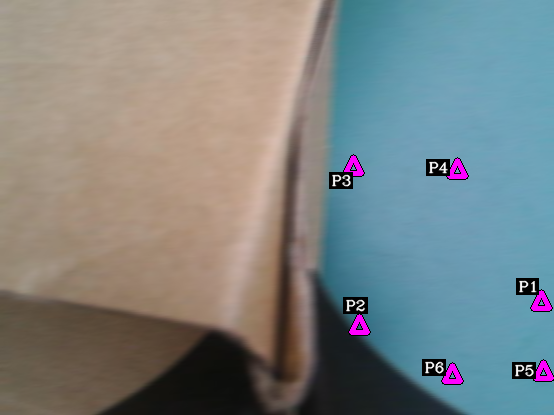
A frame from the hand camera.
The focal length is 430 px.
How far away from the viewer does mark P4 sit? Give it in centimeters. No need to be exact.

29 centimetres

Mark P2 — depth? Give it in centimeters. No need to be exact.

28 centimetres

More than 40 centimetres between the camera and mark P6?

no

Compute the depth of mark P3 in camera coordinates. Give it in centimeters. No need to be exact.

30 centimetres

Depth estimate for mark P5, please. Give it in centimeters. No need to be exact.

26 centimetres

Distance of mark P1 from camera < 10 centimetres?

no

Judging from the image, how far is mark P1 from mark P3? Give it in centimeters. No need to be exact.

14 centimetres

